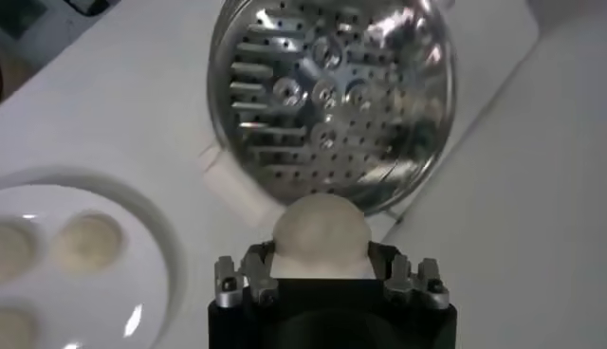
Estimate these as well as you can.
**Question:** Give an estimate of the distance between the surface at [282, 163] and the steamer at [327, 90]. [cm] Digits only.
**Answer:** 11.4

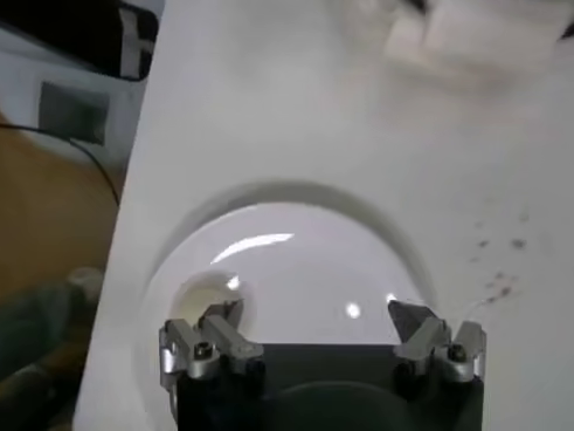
**Question:** Give an estimate of the distance between the plate at [306, 251] and the surface at [215, 293]. [cm] Digits only.
**Answer:** 10.9

